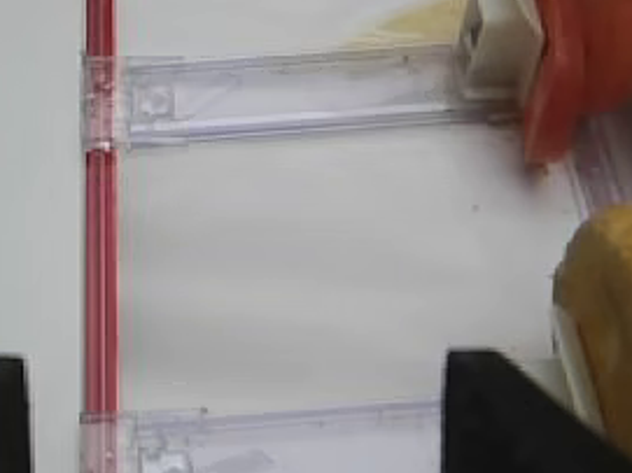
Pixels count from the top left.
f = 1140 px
Input: ok so the point at x=577, y=19 and the point at x=469, y=376, which one is further away from the camera in this shot
Output: point at x=577, y=19
Input: If I'm looking through this camera, how far away is the point at x=444, y=71? Measure in centimeters. Just the number.
Output: 41.3
Input: Depth comparison between the point at x=619, y=399 and the tray stand tomato slices at x=581, y=12: which is farther?
Output: tray stand tomato slices at x=581, y=12
